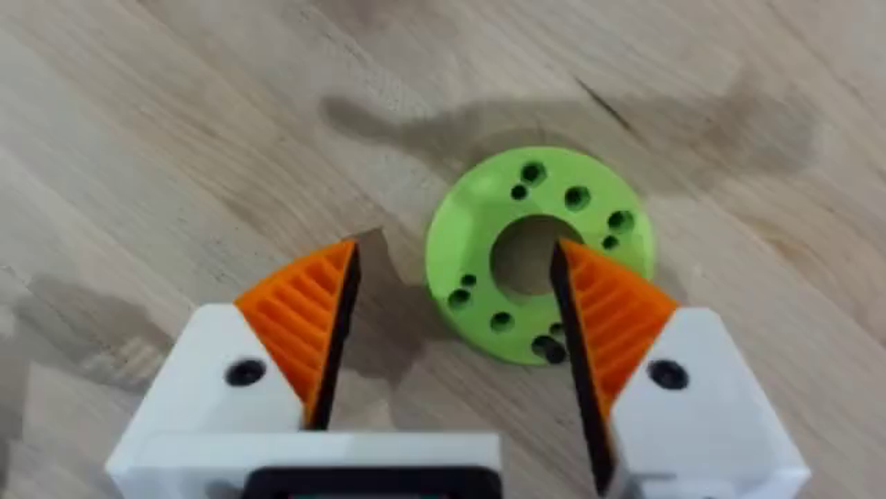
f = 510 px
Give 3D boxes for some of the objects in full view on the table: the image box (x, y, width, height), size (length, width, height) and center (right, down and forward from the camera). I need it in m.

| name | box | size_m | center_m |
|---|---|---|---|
| green ring with holes | [425, 147, 230, 218] | [0.088, 0.078, 0.021] | [0.036, -0.002, 0.212] |

